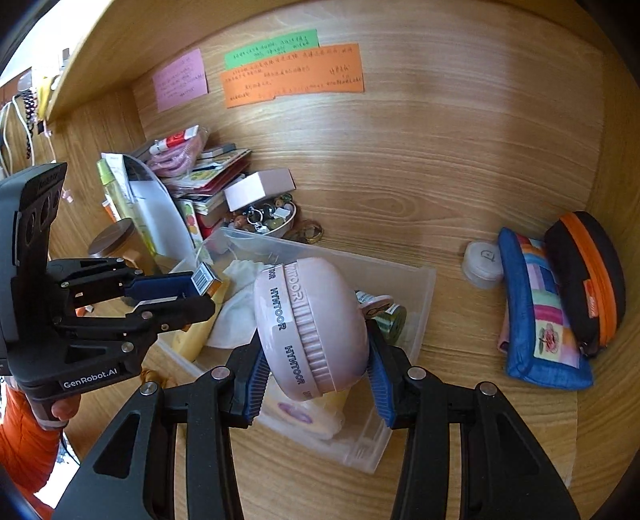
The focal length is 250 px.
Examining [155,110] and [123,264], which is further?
[155,110]

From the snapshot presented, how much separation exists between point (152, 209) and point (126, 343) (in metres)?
0.33

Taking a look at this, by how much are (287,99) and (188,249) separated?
267 millimetres

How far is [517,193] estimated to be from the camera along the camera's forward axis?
21.9cm

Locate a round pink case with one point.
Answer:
(312, 324)

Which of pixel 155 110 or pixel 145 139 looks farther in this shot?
pixel 145 139

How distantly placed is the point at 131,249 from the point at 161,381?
18.0 cm

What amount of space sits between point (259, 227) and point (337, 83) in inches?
8.34

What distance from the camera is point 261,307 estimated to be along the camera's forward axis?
86 millimetres

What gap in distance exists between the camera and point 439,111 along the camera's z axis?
0.21m

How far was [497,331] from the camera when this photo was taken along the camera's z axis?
21.5cm

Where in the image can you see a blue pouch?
(539, 312)

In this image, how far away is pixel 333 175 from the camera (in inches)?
12.65

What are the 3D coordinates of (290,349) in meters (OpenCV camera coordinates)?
(-0.009, 0.028, 0.080)

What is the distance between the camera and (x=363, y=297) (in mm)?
221

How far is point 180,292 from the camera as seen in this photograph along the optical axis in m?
0.17

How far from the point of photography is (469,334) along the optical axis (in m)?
0.22

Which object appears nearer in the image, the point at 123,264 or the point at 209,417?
the point at 209,417

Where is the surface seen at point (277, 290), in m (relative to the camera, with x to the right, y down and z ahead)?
(-0.014, 0.009, 0.089)

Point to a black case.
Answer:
[585, 275]
